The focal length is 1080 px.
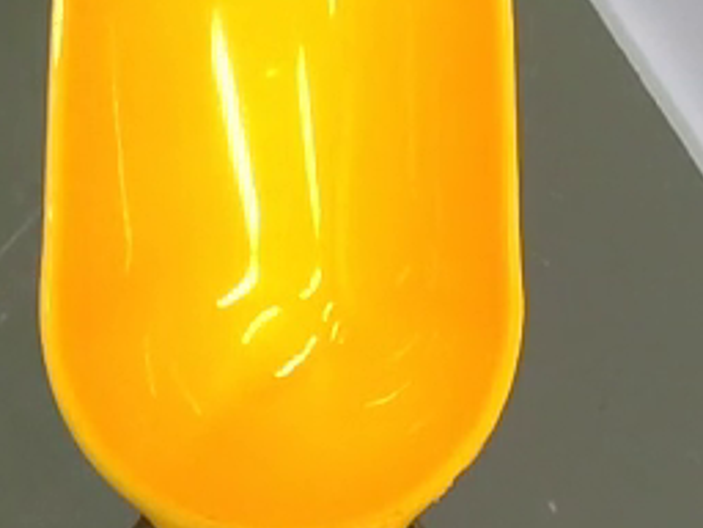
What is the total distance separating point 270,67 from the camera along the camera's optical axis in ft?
0.490

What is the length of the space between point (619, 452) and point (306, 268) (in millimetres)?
411

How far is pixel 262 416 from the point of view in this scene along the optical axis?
0.411ft

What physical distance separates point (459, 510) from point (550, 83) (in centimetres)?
23.9

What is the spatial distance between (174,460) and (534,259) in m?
0.422

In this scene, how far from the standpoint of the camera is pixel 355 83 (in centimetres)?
14.9

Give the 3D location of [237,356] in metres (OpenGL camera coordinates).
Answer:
(-0.014, -0.011, -0.131)

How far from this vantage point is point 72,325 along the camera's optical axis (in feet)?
0.422

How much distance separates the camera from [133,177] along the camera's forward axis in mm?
137

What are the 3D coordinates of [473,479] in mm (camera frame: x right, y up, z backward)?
(53, -95, -466)

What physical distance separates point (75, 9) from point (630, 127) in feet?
1.638

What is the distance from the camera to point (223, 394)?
0.127 metres

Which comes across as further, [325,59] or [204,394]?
[325,59]

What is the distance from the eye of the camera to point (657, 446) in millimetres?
532

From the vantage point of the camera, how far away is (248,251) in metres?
0.139

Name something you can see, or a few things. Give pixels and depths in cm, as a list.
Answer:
- scoop (284, 119): 14.7 cm

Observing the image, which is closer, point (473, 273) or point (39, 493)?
point (473, 273)
